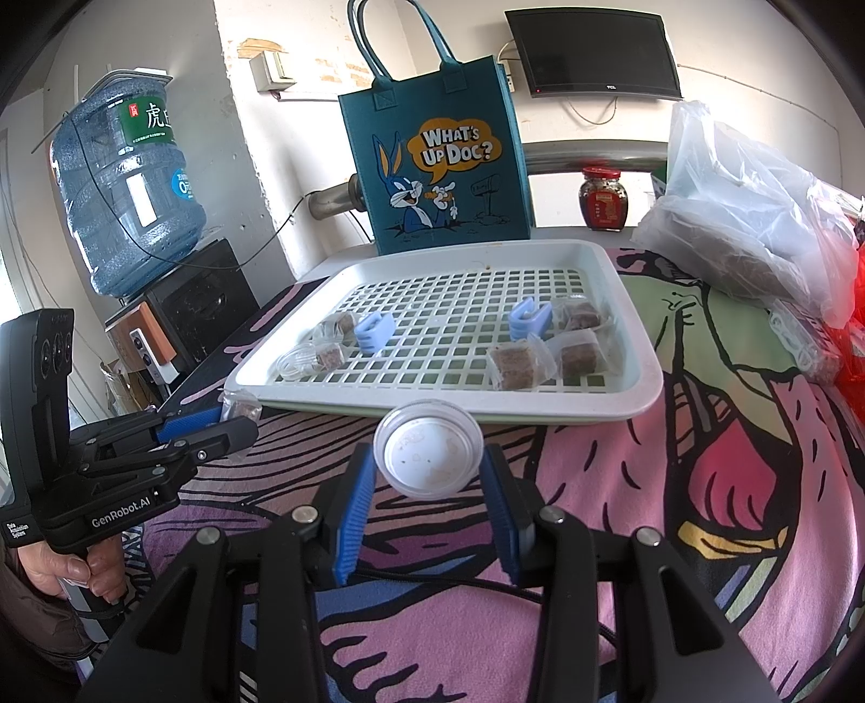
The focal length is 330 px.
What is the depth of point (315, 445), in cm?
21.6
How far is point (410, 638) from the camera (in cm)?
10.5
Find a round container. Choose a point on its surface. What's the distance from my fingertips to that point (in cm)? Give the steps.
Where the fingertips would meet: at (431, 456), depth ≈ 12.9 cm
Round container: at (427, 445), depth ≈ 12.7 cm
Forward = object depth - fingertip depth = 12.7 - 12.9 = -0.2 cm
Right of the fingertips ≈ -0.1 cm
Down from the fingertips ≈ -0.5 cm
Straight-line distance = √(forward² + right² + down²) = √((-0.2)² + (-0.1)² + (-0.5)²) = 0.5 cm
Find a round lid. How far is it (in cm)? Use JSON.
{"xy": [593, 172], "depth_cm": 39.6}
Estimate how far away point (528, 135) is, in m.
1.204
